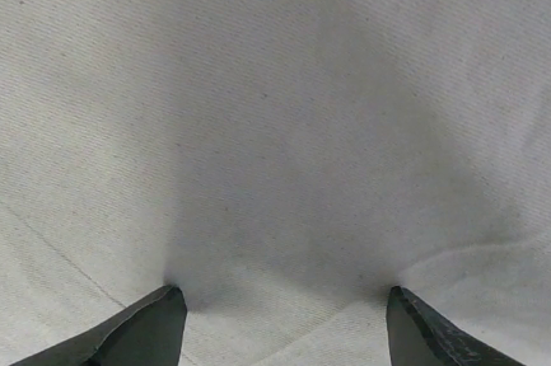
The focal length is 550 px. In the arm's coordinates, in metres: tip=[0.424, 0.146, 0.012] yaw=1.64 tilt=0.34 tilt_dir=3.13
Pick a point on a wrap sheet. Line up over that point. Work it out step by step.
Wrap sheet: pixel (288, 116)
Going straight down, the gripper lands at: (281, 294)
Error right in the picture: about 0.003 m
Error up in the picture: about 0.051 m
Picture right, in the arm's axes = (cos(yaw), sin(yaw)) = (cos(1.64), sin(1.64)) = (-0.069, 0.998)
Picture up, in the arm's axes = (-sin(yaw), cos(yaw)) = (-0.998, -0.069)
Move = error right * picture right + error up * picture up = 0.003 * (-0.069, 0.998) + 0.051 * (-0.998, -0.069) = (-0.051, -0.001) m
Goal = tip + move = (0.424, 0.146) + (-0.051, -0.001) = (0.373, 0.145) m
Length of the move = sqrt((-0.051)^2 + (-0.001)^2) = 0.051 m
Already lined up (within 0.02 m)? 0.051 >= 0.02, so no
